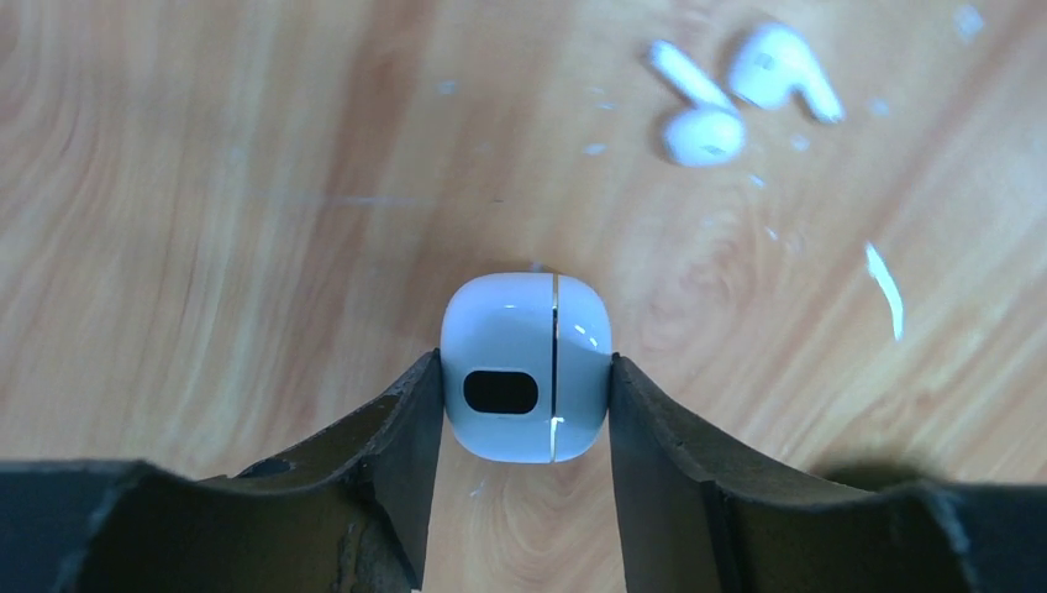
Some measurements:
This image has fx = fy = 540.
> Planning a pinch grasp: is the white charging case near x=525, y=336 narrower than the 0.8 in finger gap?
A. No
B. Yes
A. No
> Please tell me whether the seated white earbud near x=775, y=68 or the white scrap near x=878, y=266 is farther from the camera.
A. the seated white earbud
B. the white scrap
B. the white scrap
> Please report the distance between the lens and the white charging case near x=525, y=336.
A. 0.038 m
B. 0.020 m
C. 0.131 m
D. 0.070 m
C. 0.131 m
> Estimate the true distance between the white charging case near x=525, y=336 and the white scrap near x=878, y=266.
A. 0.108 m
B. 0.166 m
A. 0.108 m
